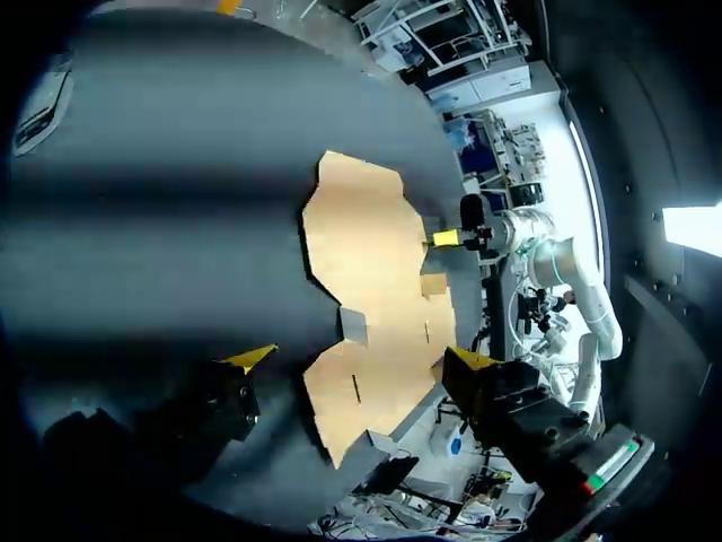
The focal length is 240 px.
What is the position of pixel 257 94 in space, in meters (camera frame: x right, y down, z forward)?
(-0.116, -0.189, 0.195)

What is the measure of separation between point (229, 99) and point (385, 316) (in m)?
0.324

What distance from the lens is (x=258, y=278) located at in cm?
19.1

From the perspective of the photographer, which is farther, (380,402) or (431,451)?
(431,451)

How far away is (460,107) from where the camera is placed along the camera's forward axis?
3.445m

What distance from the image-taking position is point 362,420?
0.847 ft

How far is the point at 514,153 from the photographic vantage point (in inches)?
143.22

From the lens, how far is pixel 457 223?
2.027 feet

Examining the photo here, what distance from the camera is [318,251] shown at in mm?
239

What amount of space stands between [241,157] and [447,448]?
2827 millimetres

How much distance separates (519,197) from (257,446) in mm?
4562

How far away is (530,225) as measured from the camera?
17.26 inches

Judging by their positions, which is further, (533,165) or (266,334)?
(533,165)

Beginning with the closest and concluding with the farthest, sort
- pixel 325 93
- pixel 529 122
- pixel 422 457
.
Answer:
pixel 325 93 < pixel 422 457 < pixel 529 122

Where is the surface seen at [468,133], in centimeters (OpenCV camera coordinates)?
(172.9, -214.5, 319.6)

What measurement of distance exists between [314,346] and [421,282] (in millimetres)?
235

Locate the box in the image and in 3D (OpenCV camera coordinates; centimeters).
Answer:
(371, 226), at (1.2, -5.1, 31.3)

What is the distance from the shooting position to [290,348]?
8.05 inches
